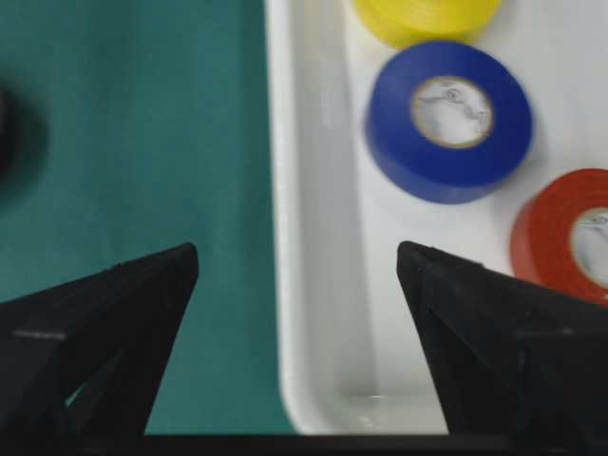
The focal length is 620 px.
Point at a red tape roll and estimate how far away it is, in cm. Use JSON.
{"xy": [543, 260], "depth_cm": 25.2}
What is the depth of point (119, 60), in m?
0.29
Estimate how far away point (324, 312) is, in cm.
25.5
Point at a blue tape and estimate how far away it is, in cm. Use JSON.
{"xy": [433, 171], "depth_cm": 26.1}
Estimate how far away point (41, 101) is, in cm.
27.8
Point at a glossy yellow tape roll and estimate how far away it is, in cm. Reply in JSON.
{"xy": [402, 23], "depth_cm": 28.7}
